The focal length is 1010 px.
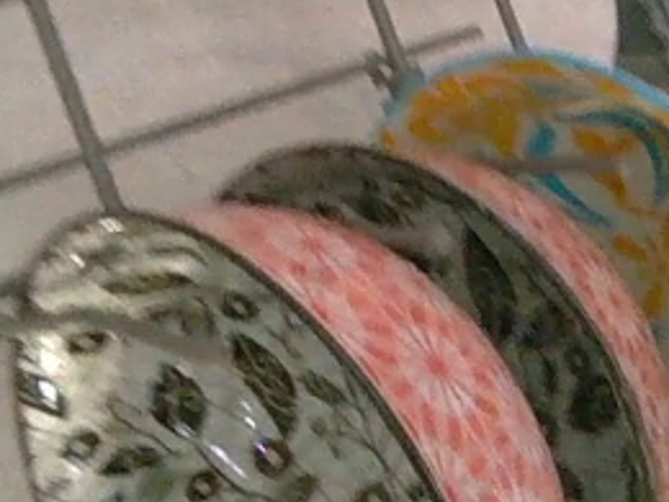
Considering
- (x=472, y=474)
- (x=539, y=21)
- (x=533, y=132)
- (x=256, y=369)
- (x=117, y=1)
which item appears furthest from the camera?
(x=539, y=21)

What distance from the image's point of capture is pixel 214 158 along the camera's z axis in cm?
27.6

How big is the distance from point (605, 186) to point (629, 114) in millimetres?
28

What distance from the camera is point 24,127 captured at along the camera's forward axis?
251 millimetres

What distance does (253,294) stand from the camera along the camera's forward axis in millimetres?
202

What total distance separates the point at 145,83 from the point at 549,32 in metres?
0.15

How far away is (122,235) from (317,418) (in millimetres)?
65

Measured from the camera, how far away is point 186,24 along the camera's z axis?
277 mm

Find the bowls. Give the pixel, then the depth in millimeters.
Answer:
(328,433), 213 millimeters

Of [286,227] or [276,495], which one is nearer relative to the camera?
[286,227]

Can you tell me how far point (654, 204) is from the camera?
234mm

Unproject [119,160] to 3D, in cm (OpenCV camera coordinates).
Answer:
(-5.5, -2.4, 26.3)

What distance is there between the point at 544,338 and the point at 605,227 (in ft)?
0.12

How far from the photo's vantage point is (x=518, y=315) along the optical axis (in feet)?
0.76

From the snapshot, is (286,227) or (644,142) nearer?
(286,227)

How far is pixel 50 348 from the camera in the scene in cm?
19.7

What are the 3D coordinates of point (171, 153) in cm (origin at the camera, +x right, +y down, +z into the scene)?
(-4.3, -2.6, 27.0)

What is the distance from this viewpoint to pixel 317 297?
13.8 cm
